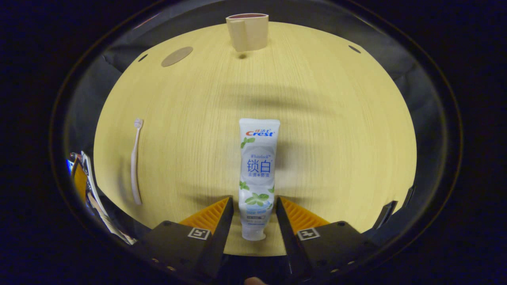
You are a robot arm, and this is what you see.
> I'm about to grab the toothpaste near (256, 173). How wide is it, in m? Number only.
0.029
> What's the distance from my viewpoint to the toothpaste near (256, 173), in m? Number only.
0.106
